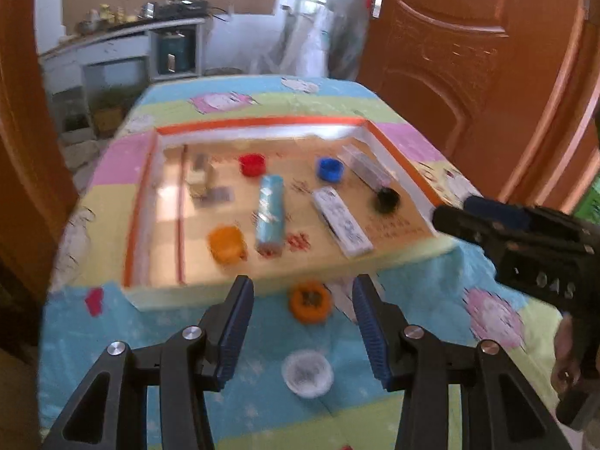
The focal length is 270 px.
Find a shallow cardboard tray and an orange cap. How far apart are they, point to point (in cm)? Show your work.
Shallow cardboard tray: at (136, 213), depth ≈ 19.6 cm
Orange cap: at (310, 301), depth ≈ 18.4 cm
Offset in the image plane ≈ 16.2 cm
Depth offset = 19.6 − 18.4 = 1.2 cm
Distance = √(offset in the image plane² + depth offset²) = √(16.2² + 1.2²) = 16.2 cm
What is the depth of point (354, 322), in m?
0.186
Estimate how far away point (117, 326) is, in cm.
14.7
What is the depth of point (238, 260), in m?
0.210
